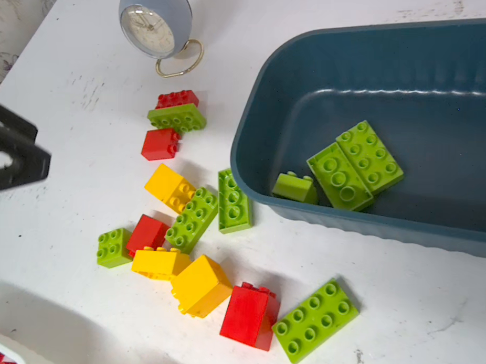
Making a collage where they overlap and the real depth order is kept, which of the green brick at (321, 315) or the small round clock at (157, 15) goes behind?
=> The small round clock.
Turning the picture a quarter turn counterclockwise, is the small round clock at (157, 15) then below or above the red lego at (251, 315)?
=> Below.
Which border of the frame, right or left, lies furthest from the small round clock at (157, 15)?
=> Right.
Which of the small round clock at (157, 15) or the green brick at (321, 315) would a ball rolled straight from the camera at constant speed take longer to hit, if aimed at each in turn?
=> The small round clock.
